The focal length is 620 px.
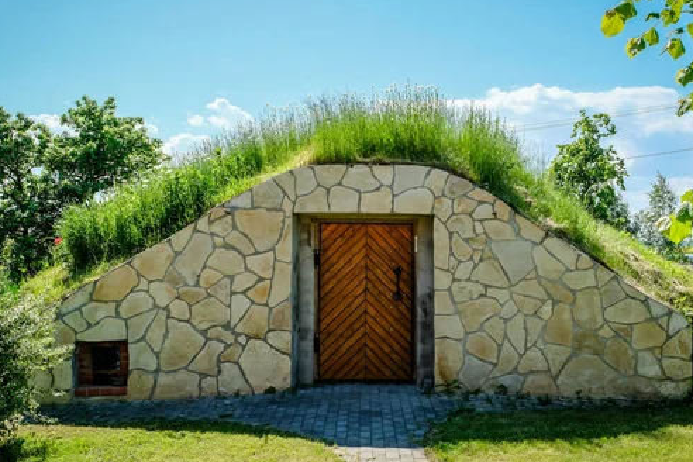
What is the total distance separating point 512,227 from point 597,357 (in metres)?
2.08

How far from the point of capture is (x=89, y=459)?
19.8 ft

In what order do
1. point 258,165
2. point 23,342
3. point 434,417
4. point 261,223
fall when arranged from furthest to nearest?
point 258,165
point 261,223
point 434,417
point 23,342

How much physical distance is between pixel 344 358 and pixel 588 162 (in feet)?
31.2

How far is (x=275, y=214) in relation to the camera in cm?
878

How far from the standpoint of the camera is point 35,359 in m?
6.41

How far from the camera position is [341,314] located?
9.36 metres

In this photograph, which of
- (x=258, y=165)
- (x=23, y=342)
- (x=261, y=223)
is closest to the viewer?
(x=23, y=342)

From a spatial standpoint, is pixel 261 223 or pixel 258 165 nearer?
pixel 261 223

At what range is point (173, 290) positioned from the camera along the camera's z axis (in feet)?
28.3

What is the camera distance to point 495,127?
1021 cm

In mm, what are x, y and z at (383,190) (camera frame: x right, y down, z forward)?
(532, -573, 8791)

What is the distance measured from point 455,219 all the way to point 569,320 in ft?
6.80

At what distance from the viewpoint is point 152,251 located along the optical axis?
865cm

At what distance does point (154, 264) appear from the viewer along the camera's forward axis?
8663 millimetres

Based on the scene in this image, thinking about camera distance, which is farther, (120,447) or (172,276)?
(172,276)

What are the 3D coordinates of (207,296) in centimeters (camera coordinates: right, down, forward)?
(-193, 91, 864)

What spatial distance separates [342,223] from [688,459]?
531 centimetres

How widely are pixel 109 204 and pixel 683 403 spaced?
8.97 m

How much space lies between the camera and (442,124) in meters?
9.79

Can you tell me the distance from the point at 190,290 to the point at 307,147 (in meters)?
3.09

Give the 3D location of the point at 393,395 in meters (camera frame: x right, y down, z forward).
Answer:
(0.65, 2.26, 8.58)

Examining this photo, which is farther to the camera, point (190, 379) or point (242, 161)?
point (242, 161)
